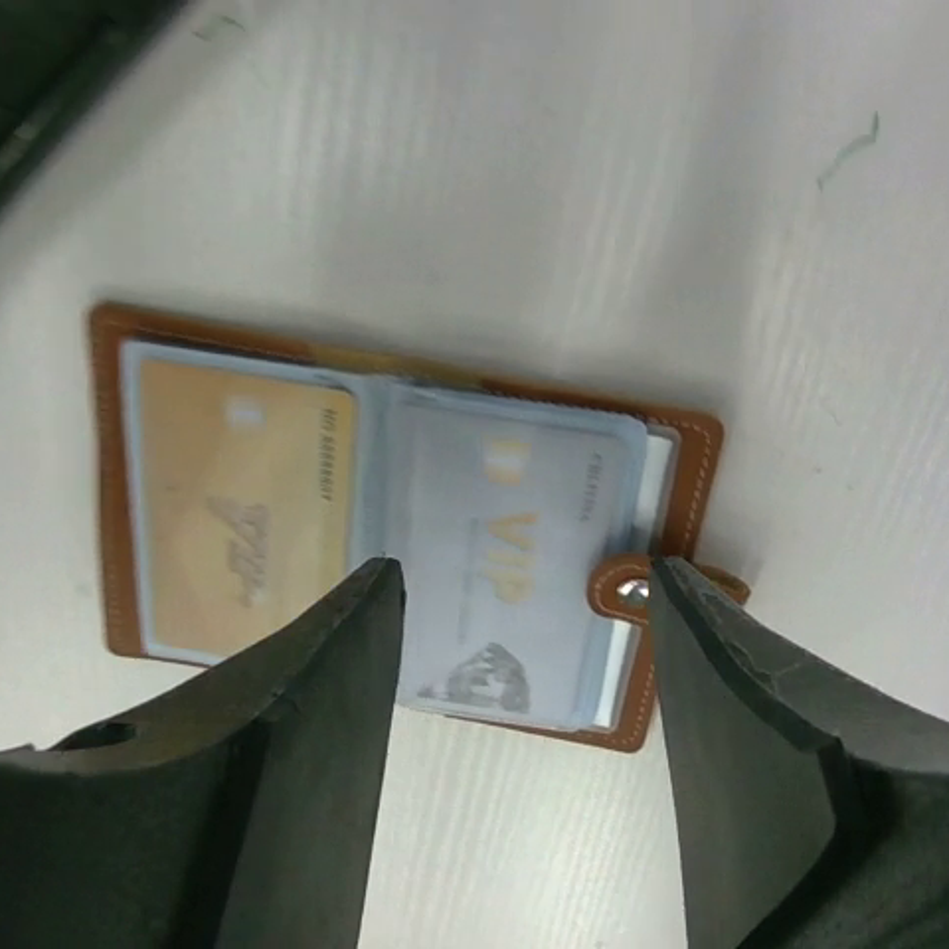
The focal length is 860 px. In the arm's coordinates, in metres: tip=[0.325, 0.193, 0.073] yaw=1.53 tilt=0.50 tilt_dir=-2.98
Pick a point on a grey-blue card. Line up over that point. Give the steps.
Grey-blue card: at (511, 542)
Going straight down, the gripper lands at: (553, 448)
Gap right in the image ≈ -0.010 m
Gap up in the image ≈ -0.025 m
Image right, in the arm's axes = (cos(yaw), sin(yaw)) = (cos(1.53), sin(1.53)) = (0.041, 0.999)
Image up, in the arm's axes = (-sin(yaw), cos(yaw)) = (-0.999, 0.041)
Move = gap right · image right + gap up · image up = -0.010 · (0.041, 0.999) + (-0.025) · (-0.999, 0.041) = (0.025, -0.011) m
Goal = tip + move = (0.325, 0.193) + (0.025, -0.011) = (0.350, 0.182) m
Length of the move = √(0.025² + (-0.011)²) = 0.027 m
Lined up to begin with (within 0.02 m)? 0.027 ≥ 0.02, so no
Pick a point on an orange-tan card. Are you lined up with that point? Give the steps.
Orange-tan card: at (234, 505)
Going straight down, the gripper lands at: (553, 448)
Gap right in the image ≈ -0.082 m
Gap up in the image ≈ -0.018 m
Image right, in the arm's axes = (cos(yaw), sin(yaw)) = (cos(1.53), sin(1.53)) = (0.041, 0.999)
Image up, in the arm's axes = (-sin(yaw), cos(yaw)) = (-0.999, 0.041)
Move = gap right · image right + gap up · image up = -0.082 · (0.041, 0.999) + (-0.018) · (-0.999, 0.041) = (0.015, -0.083) m
Goal = tip + move = (0.325, 0.193) + (0.015, -0.083) = (0.340, 0.110) m
Length of the move = √(0.015² + (-0.083)²) = 0.084 m
Lined up (within 0.02 m)? 0.084 ≥ 0.02, so no
